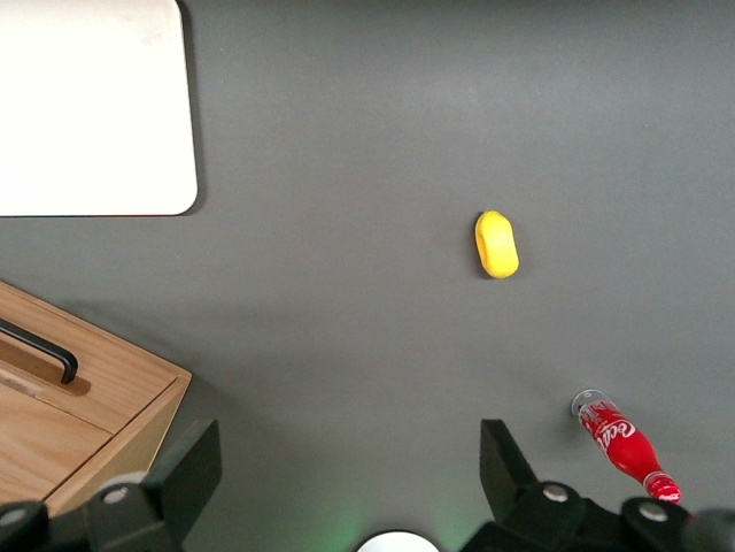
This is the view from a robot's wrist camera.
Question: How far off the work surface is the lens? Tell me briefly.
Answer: It's 576 mm up.

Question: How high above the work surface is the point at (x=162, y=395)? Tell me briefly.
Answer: It's 73 mm up.

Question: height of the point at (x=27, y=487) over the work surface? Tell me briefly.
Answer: It's 238 mm up.

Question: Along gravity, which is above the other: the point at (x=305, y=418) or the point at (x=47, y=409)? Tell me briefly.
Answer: It's the point at (x=47, y=409).

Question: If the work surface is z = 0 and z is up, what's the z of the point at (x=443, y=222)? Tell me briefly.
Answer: It's 0 mm up.

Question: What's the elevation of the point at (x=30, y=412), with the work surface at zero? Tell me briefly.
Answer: Its height is 175 mm.

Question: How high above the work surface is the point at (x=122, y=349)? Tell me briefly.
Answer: Its height is 29 mm.

